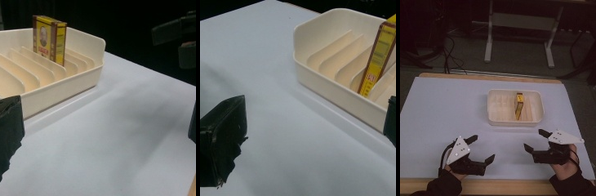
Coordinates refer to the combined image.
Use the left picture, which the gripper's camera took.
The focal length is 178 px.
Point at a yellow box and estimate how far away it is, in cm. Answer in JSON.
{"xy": [50, 38], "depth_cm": 28.6}
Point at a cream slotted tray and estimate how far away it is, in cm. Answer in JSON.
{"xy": [39, 100], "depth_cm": 26.1}
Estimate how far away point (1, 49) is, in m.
0.314
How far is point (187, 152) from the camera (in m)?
0.255
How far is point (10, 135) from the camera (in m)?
0.076
